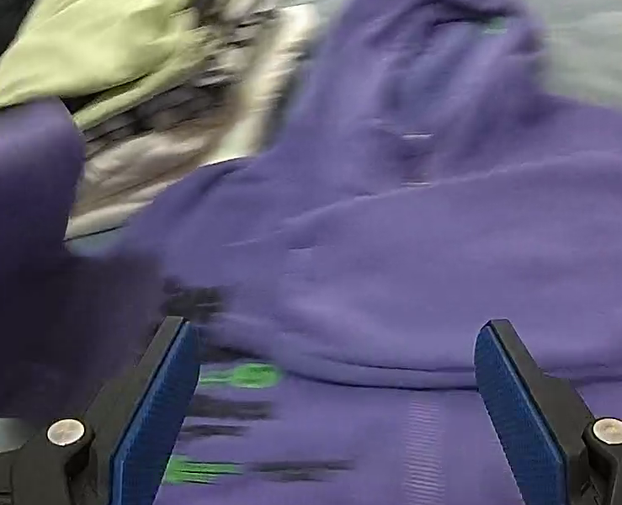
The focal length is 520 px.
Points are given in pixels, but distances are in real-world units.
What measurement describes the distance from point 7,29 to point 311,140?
118.4 cm

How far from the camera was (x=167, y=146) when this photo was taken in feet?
1.565

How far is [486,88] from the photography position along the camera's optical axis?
433 mm

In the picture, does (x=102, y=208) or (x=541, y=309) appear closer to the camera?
(x=541, y=309)

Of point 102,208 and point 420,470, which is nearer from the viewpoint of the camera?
point 420,470

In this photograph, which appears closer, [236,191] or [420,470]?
[420,470]

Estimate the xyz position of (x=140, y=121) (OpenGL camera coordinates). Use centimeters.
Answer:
(-16.3, 12.1, -46.5)

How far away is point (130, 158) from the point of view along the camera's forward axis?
46.8 cm

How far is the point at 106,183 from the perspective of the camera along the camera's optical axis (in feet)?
1.579

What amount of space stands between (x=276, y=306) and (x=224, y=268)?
0.201ft

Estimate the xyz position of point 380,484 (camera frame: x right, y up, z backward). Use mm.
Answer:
(37, -128, -263)

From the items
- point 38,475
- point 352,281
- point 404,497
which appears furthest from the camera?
point 352,281

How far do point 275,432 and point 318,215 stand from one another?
170 mm

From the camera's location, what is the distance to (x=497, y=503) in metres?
0.234

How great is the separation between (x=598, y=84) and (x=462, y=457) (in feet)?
1.160

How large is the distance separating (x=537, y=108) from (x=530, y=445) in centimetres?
39.3

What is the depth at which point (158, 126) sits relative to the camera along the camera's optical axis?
1.556ft

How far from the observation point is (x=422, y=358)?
302 millimetres

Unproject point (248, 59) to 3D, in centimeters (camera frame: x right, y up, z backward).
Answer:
(-7.2, 21.8, -55.9)

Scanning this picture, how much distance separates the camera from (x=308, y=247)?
38.4 centimetres

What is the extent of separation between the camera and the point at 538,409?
0.278ft

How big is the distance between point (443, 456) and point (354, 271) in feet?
0.475

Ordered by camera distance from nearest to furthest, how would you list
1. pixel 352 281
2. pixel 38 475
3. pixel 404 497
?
pixel 38 475 → pixel 404 497 → pixel 352 281
